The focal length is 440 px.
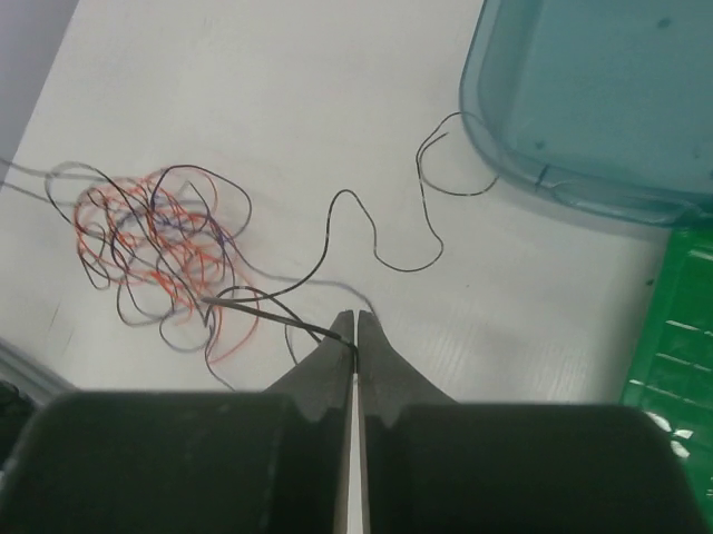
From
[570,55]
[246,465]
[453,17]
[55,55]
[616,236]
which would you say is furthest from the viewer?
[55,55]

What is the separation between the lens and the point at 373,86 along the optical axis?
17.32 inches

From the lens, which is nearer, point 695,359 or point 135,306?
point 695,359

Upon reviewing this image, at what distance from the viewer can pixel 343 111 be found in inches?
17.60

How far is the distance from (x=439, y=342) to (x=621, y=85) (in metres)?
0.262

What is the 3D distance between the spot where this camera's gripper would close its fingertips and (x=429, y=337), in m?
0.241

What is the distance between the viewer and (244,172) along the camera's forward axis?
1.570 feet

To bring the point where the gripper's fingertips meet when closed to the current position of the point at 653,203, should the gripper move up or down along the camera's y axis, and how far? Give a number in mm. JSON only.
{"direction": "up", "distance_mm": 60}

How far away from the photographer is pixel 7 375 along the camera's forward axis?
54.9 centimetres

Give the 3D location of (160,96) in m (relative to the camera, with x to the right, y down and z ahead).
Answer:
(-0.249, -0.223, 0.545)

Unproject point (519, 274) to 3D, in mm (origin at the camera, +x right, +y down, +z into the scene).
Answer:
(135, 1, 361)

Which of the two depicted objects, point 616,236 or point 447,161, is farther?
point 447,161

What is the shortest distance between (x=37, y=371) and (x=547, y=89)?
25.70 inches

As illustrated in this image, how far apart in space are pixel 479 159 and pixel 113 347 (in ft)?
1.476

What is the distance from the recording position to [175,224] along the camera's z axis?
0.500 metres

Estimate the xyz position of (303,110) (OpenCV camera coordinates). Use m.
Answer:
(-0.058, -0.174, 0.465)

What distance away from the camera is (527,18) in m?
0.370

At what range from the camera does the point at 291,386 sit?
83mm

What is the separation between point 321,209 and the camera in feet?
1.433

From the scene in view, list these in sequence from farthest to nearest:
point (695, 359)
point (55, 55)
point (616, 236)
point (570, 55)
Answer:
1. point (55, 55)
2. point (570, 55)
3. point (616, 236)
4. point (695, 359)

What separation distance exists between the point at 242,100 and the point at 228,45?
8.3cm

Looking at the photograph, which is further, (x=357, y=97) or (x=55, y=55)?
(x=55, y=55)

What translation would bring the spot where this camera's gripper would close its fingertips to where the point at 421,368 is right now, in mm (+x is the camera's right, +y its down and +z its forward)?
(57, 66, 227)

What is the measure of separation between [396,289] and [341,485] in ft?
1.109

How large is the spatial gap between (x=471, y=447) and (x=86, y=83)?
743 mm

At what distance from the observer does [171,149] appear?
0.523 meters

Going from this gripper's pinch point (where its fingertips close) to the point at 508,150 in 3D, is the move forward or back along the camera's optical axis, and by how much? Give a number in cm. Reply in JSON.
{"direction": "forward", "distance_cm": 15.0}
